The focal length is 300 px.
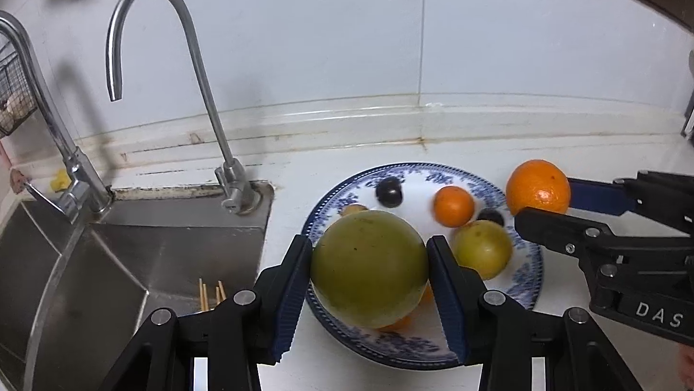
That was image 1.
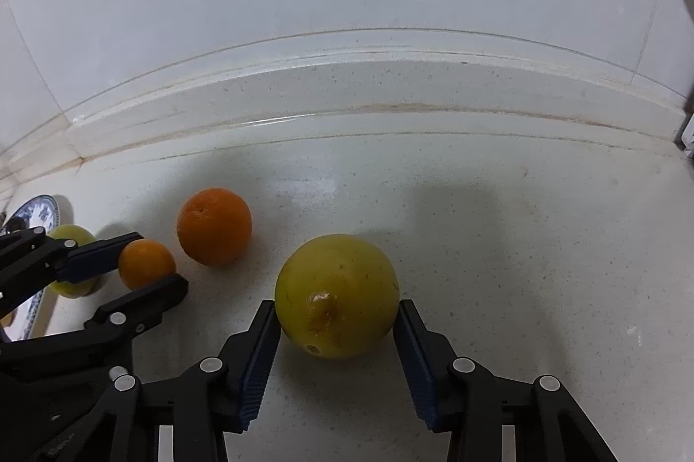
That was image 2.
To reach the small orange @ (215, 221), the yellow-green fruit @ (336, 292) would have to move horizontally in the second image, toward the left.
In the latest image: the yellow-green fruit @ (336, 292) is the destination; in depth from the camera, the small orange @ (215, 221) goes closer
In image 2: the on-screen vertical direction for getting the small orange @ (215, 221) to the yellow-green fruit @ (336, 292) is down
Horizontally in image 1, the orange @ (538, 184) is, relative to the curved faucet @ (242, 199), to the right.
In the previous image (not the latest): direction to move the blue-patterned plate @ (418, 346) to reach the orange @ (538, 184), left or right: right
